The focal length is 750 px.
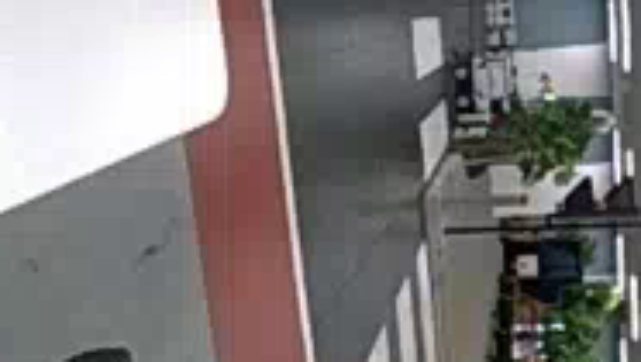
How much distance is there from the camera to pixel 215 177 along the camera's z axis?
2.571 metres

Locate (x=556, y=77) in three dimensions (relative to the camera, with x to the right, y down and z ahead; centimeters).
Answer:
(438.7, -192.1, 1341.8)

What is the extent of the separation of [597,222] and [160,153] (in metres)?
5.108

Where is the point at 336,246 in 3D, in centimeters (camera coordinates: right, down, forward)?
(9.3, 34.1, 395.6)

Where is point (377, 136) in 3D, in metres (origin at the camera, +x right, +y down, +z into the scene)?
(0.402, -0.309, 5.138)

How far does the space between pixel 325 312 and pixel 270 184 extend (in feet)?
3.007

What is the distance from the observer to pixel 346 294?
411.2 centimetres

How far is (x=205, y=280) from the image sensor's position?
2460 millimetres

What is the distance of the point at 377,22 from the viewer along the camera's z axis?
5337 mm

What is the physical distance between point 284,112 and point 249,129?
0.419 metres

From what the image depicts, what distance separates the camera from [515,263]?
1364.4 centimetres

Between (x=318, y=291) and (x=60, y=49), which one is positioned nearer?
(x=60, y=49)

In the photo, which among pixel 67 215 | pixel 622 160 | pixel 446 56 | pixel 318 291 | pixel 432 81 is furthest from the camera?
pixel 622 160

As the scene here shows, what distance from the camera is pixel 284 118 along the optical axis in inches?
128.93

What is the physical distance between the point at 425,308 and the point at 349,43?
2.939 m

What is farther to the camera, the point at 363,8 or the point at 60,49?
the point at 363,8

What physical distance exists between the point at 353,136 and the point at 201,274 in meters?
2.181

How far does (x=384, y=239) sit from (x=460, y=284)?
3.622m

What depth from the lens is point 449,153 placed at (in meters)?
8.815

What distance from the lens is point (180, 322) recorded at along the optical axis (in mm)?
2294

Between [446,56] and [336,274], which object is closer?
[336,274]

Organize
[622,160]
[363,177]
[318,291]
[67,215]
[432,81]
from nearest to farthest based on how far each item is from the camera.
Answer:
[67,215], [318,291], [363,177], [432,81], [622,160]

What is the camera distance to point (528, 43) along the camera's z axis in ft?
44.040
